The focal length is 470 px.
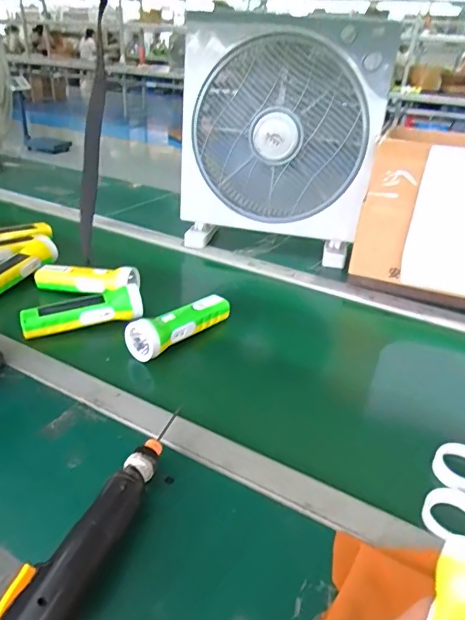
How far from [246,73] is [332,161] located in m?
0.223

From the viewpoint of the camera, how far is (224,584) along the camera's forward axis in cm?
37.7

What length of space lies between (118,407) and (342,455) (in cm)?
66.3

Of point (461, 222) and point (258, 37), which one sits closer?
point (461, 222)

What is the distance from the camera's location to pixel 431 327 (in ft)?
2.552

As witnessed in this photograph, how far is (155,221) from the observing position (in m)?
1.305

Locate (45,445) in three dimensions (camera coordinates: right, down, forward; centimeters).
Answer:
(-19.8, 14.3, 49.4)

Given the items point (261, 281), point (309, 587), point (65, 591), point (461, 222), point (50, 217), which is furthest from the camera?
point (50, 217)

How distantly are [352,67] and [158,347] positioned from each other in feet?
1.951

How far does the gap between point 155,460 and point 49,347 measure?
1.037 feet

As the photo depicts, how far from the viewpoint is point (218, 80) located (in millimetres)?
853

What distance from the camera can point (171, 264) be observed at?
3.455 ft

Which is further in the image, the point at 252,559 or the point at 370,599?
the point at 252,559

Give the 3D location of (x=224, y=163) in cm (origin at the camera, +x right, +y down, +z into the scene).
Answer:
(-1.6, -29.3, 93.4)

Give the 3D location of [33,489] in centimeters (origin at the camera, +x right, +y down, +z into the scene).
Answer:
(-19.2, 17.3, 44.9)

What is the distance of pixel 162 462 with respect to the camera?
0.475m

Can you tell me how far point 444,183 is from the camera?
0.713 meters

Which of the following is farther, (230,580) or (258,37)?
(258,37)

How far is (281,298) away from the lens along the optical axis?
1.063 meters

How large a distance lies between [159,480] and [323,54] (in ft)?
2.455

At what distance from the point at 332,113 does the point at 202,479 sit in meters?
0.685

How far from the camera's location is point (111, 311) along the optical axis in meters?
0.699

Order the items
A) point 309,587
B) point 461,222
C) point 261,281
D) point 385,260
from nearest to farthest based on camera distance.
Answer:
point 309,587, point 461,222, point 385,260, point 261,281
